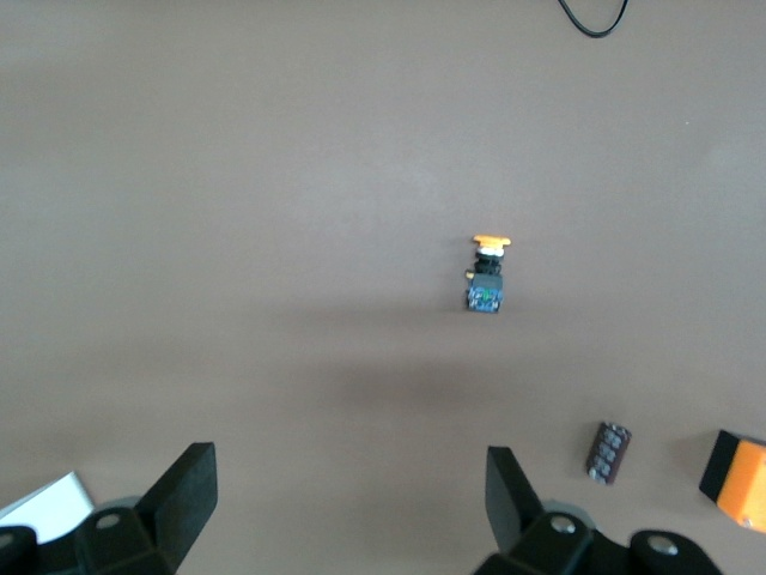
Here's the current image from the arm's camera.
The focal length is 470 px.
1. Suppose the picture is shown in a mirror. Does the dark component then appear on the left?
yes
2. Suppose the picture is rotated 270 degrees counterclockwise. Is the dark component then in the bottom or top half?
bottom
